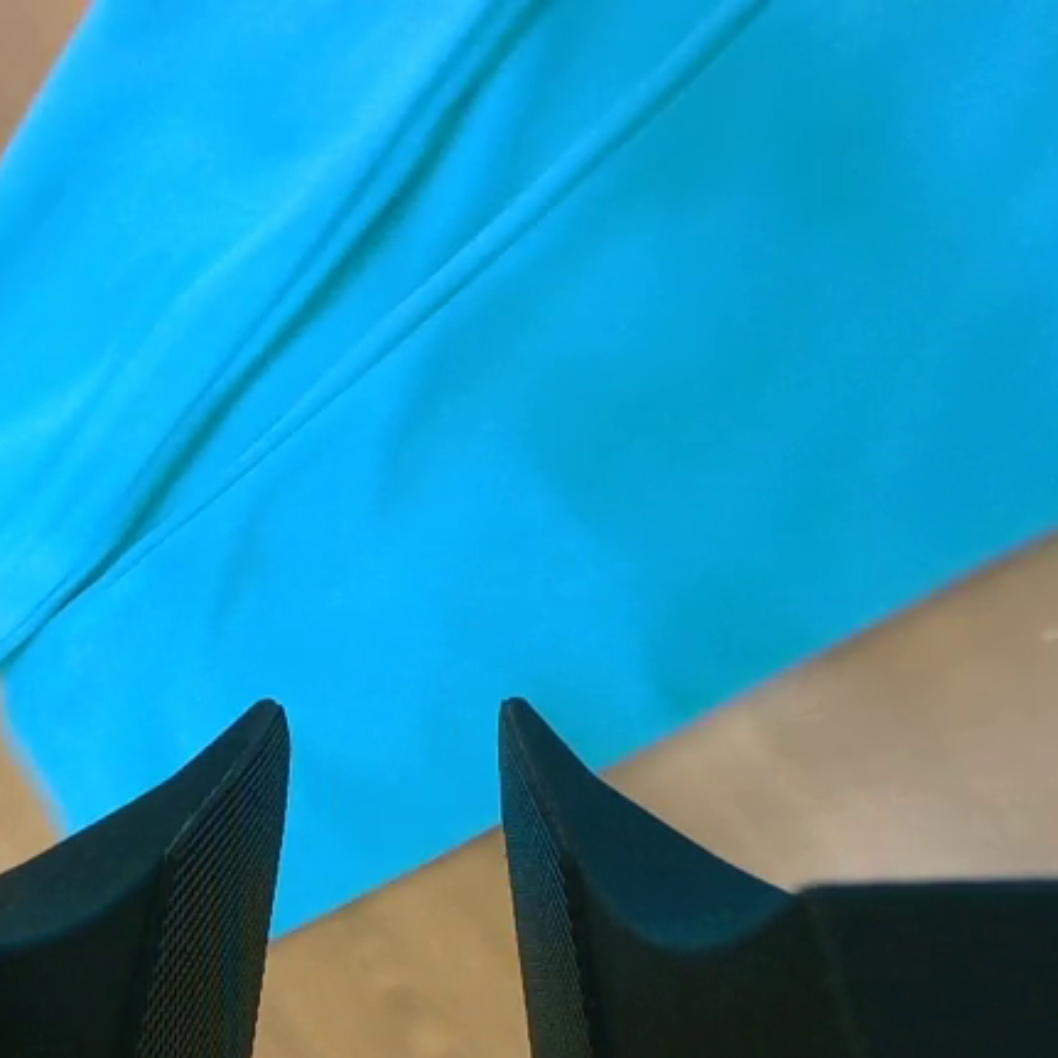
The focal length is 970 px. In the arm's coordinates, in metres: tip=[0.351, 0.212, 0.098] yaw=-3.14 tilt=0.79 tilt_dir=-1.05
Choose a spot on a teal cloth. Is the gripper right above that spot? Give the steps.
Teal cloth: at (401, 366)
Spot straight below the gripper: (561, 613)
Gap right in the image ≈ -0.039 m
Gap up in the image ≈ 0.054 m
Image right, in the arm's axes = (cos(yaw), sin(yaw)) = (cos(-3.14), sin(-3.14)) = (-1.000, -0.002)
Image up, in the arm's axes = (-sin(yaw), cos(yaw)) = (0.002, -1.000)
Move = gap right · image right + gap up · image up = -0.039 · (-1.000, -0.002) + 0.054 · (0.002, -1.000) = (0.039, -0.054) m
New position = tip + move = (0.351, 0.212) + (0.039, -0.054) = (0.390, 0.158) m
Distance to move = √(0.039² + (-0.054)²) = 0.067 m
Lined up (within 0.02 m)? 0.067 ≥ 0.02, so no
